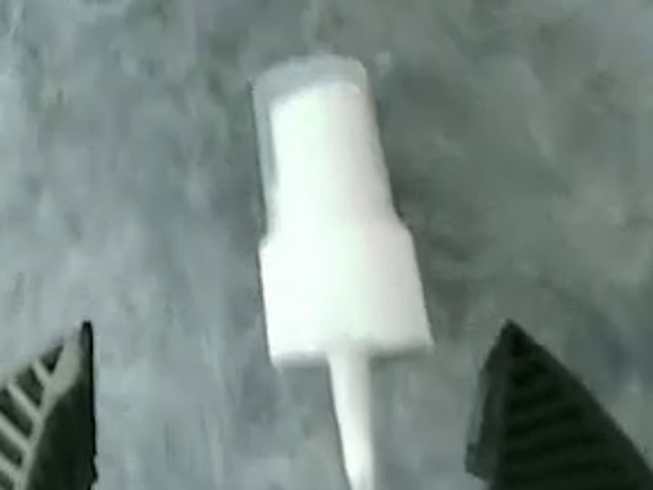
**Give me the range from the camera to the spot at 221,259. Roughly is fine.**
17 cm from the camera.

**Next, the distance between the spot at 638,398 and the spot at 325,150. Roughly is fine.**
I get 7 cm.

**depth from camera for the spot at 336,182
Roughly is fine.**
Depth: 15 cm.

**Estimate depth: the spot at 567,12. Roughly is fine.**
It's roughly 17 cm from the lens.

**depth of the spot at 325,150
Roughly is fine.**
Close to 15 cm.

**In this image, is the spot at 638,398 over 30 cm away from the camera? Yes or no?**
No

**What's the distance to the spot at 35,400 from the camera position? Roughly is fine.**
Around 12 cm.

